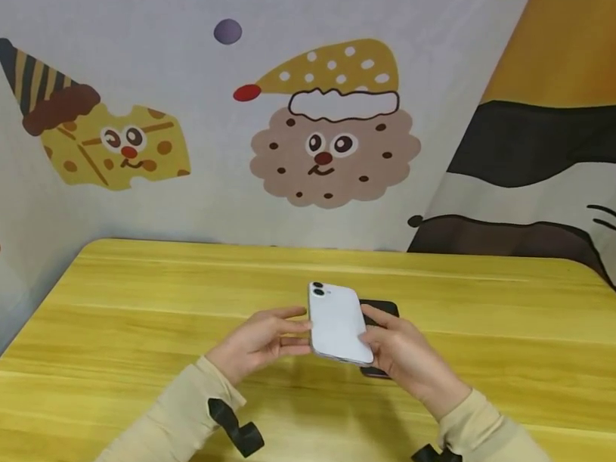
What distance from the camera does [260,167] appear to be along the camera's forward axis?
610 mm

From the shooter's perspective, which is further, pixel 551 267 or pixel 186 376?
pixel 551 267

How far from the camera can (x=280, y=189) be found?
25.48 inches

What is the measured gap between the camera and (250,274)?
0.664m

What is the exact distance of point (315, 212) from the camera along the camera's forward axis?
69.5 cm

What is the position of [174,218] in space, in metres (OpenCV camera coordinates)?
(-0.276, -0.028, 0.703)

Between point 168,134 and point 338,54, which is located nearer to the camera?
point 338,54

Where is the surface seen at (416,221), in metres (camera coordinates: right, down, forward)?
(0.202, -0.020, 0.727)

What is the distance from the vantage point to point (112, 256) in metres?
0.675

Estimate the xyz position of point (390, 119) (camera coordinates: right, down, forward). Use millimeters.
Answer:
(122, -187, 572)

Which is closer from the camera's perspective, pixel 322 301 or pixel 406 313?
pixel 322 301

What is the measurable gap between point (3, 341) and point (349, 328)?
22.94 inches

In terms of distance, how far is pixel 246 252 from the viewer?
0.722m

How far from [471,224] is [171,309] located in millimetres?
595

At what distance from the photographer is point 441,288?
69.1cm

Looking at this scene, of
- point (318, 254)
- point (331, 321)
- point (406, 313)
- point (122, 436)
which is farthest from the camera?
point (318, 254)

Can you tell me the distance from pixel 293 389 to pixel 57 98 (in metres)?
0.621

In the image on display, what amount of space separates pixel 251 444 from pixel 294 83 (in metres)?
0.492

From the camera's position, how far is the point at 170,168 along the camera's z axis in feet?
2.034

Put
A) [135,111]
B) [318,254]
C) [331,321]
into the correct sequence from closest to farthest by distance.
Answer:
[331,321], [135,111], [318,254]

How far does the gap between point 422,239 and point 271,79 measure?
0.463 meters

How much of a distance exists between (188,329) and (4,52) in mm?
542

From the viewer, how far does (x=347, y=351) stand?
41.8 centimetres
